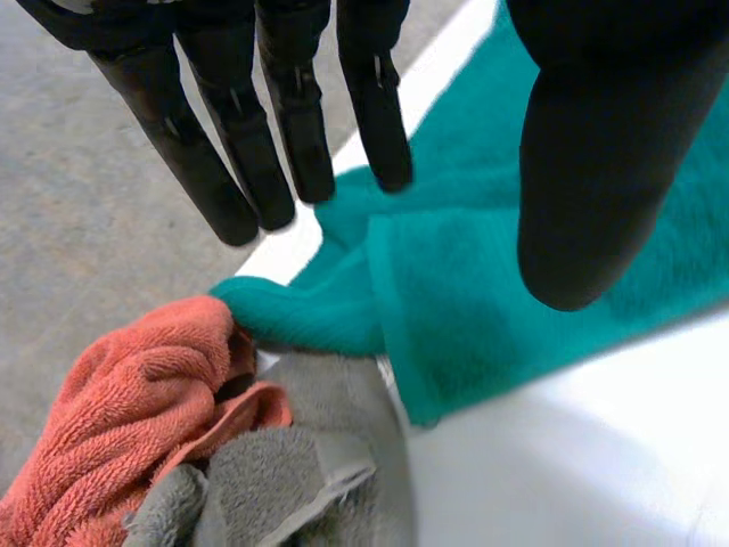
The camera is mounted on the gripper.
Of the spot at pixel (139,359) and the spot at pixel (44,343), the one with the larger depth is the spot at pixel (44,343).
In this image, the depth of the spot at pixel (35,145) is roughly 46.6 centimeters.
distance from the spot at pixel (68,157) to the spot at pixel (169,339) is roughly 34.5 centimeters
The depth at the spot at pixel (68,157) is 48.3 centimeters.
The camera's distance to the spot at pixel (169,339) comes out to 26.4 centimeters.
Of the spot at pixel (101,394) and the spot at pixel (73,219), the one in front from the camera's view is the spot at pixel (101,394).
